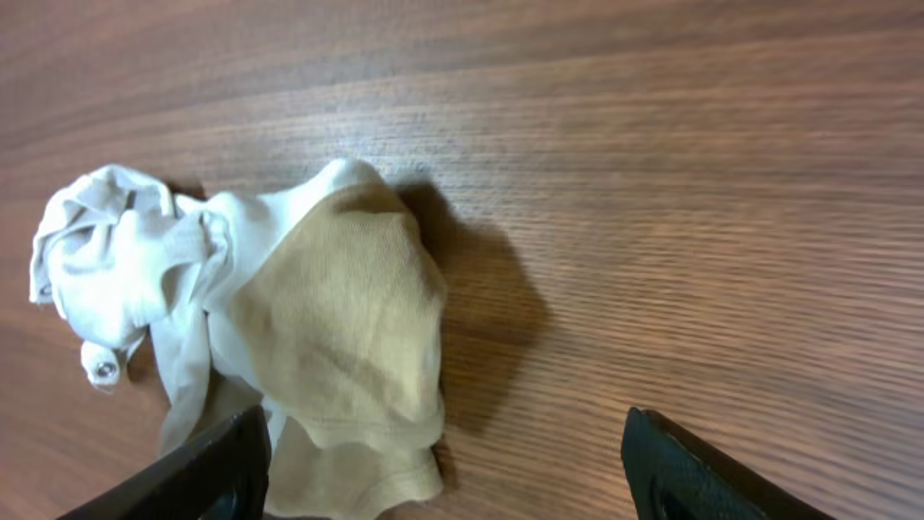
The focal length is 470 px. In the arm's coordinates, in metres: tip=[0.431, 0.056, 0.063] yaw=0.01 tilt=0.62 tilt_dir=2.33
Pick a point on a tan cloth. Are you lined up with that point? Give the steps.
Tan cloth: pixel (335, 309)
Spot straight below the gripper: (553, 361)
Offset right in the picture: about -0.063 m
Offset up in the picture: about 0.019 m
Picture right, in the arm's axes = (cos(yaw), sin(yaw)) = (cos(0.01), sin(0.01)) = (1.000, 0.010)
Picture up, in the arm's axes = (-sin(yaw), cos(yaw)) = (-0.010, 1.000)
Move = offset right * picture right + offset up * picture up = -0.063 * (1.000, 0.010) + 0.019 * (-0.010, 1.000) = (-0.063, 0.018) m
Goal = tip + move = (0.431, 0.056) + (-0.063, 0.018) = (0.368, 0.074) m
Distance to move = sqrt((-0.063)^2 + 0.018^2) = 0.066 m
Lined up (within 0.02 m)? 0.066 >= 0.02, so no
